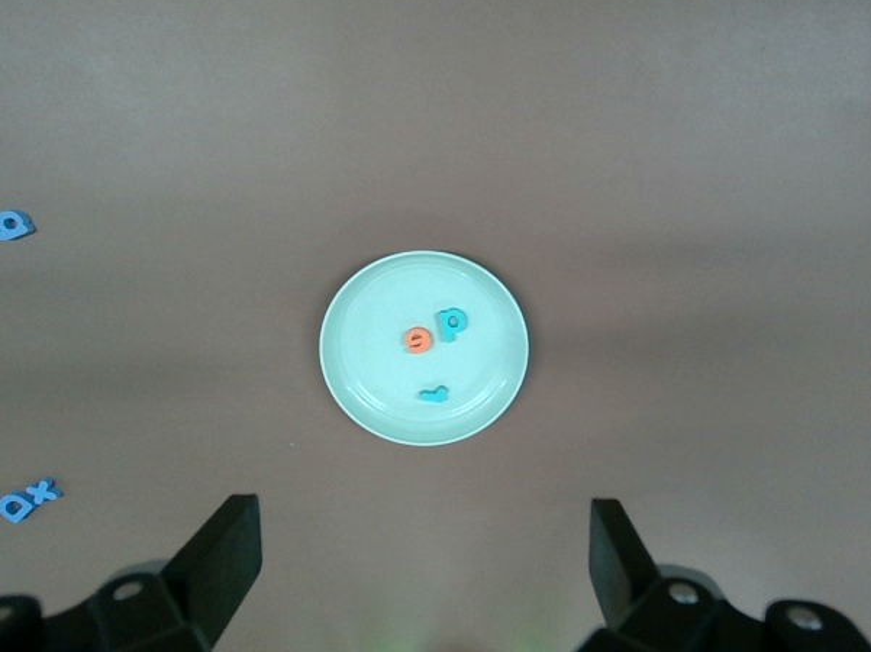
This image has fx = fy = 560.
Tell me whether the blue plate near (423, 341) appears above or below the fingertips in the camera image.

above

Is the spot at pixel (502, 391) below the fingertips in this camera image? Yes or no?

no

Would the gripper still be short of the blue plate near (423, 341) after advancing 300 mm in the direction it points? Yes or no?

yes

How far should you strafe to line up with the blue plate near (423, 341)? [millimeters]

left by 28 mm

